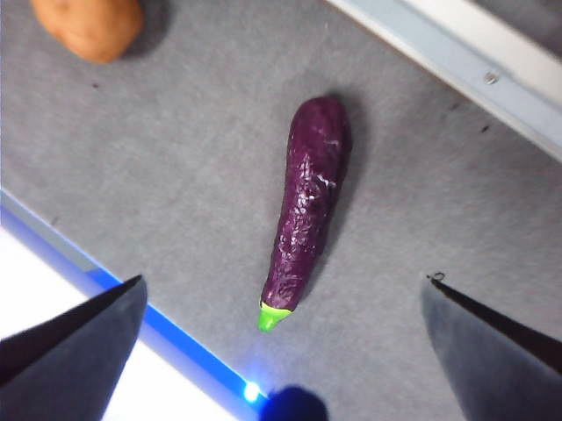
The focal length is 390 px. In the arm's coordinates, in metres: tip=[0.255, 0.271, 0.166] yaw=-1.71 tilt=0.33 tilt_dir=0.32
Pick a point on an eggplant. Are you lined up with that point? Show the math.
Eggplant: at (307, 201)
Where the gripper would land: (315, 232)
Offset right in the picture ≈ -0.005 m
Offset up in the picture ≈ 0.022 m
Picture right, in the arm's axes = (cos(yaw), sin(yaw)) = (cos(-1.71), sin(-1.71)) = (-0.139, -0.990)
Picture up, in the arm's axes = (-sin(yaw), cos(yaw)) = (0.990, -0.139)
Move = offset right × picture right + offset up × picture up = -0.005 × (-0.139, -0.990) + 0.022 × (0.990, -0.139) = (0.022, 0.002) m
Goal = tip + move = (0.255, 0.271) + (0.022, 0.002) = (0.277, 0.273) m
Length of the move = √(0.022² + 0.002²) = 0.022 m
Lined up (within 0.02 m)? 0.022 ≥ 0.02, so no
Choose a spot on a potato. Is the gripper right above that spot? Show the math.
Potato: at (89, 25)
Where the gripper would land: (315, 232)
Offset right in the picture ≈ -0.141 m
Offset up in the picture ≈ 0.128 m
Picture right, in the arm's axes = (cos(yaw), sin(yaw)) = (cos(-1.71), sin(-1.71)) = (-0.139, -0.990)
Picture up, in the arm's axes = (-sin(yaw), cos(yaw)) = (0.990, -0.139)
Move = offset right × picture right + offset up × picture up = -0.141 × (-0.139, -0.990) + 0.128 × (0.990, -0.139) = (0.146, 0.122) m
Goal = tip + move = (0.255, 0.271) + (0.146, 0.122) = (0.401, 0.393) m
Length of the move = √(0.146² + 0.122²) = 0.190 m
Lined up (within 0.02 m)? 0.190 ≥ 0.02, so no
